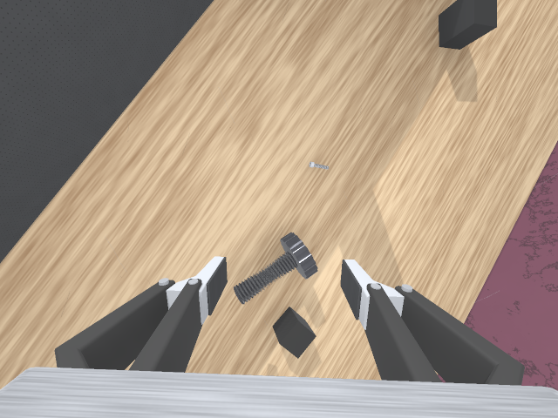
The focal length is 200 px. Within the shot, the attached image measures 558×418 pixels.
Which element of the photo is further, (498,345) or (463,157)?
(498,345)

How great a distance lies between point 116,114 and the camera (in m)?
0.71

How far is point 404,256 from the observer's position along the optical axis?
0.926 feet

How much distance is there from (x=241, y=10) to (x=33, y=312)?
33.4 centimetres

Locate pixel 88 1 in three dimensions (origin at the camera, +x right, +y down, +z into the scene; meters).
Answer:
(-0.395, -0.432, 0.422)

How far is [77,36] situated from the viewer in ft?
1.46

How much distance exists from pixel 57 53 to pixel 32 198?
442 millimetres

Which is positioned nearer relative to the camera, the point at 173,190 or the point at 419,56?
the point at 173,190

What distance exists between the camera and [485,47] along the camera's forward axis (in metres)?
0.30

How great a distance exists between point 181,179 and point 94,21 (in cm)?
56.9

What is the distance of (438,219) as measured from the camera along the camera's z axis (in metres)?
0.29

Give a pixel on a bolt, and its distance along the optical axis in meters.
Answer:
(317, 165), 0.231 meters

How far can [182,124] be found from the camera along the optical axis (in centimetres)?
19.5

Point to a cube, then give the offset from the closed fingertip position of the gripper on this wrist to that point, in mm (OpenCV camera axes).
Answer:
(466, 22), offset (222, -266, 106)

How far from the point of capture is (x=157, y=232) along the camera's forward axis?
194mm

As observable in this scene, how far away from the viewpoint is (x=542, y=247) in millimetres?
417

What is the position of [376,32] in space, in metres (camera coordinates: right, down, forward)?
(0.118, -0.214, 0.247)

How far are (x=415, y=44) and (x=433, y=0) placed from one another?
67mm

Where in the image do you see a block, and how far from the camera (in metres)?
[293,333], 0.209 metres

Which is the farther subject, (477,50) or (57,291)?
(477,50)
